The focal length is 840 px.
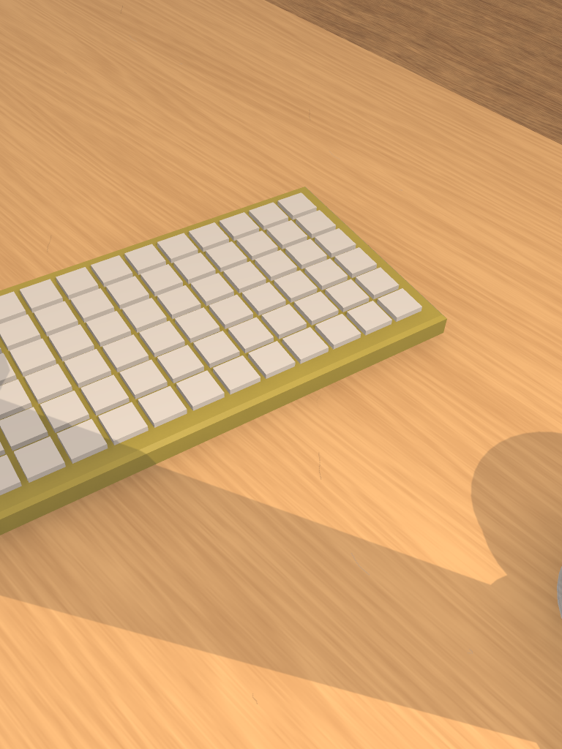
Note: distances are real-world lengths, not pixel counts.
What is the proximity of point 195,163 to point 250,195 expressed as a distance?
0.05 meters

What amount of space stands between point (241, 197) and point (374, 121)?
0.13 m

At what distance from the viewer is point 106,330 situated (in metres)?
0.40

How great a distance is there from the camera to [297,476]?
1.206 ft

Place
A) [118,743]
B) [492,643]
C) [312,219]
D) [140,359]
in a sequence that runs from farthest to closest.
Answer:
[312,219] > [140,359] > [492,643] > [118,743]

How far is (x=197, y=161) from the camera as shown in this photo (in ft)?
1.74

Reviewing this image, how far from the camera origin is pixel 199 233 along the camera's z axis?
1.485 feet

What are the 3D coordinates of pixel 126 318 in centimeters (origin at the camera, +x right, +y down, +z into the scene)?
(-7.6, -2.7, 41.0)

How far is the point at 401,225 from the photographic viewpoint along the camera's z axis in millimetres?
492

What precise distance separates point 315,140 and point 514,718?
14.94 inches

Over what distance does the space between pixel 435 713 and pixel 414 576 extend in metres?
0.06

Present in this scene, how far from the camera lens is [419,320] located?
41.7 cm

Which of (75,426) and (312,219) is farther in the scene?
(312,219)

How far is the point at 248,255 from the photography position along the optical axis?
0.45m

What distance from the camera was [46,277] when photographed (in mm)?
428

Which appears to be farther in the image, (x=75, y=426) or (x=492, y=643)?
(x=75, y=426)

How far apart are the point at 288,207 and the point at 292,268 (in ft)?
0.17

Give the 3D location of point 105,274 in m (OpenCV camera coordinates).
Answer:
(-0.089, -0.051, 0.427)

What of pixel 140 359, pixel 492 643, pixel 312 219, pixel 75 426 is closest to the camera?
pixel 492 643

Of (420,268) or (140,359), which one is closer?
(140,359)

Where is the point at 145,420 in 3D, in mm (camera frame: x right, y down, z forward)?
(-60, 20, 367)

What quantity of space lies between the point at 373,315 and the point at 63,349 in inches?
5.92

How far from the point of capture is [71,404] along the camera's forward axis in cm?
36.8
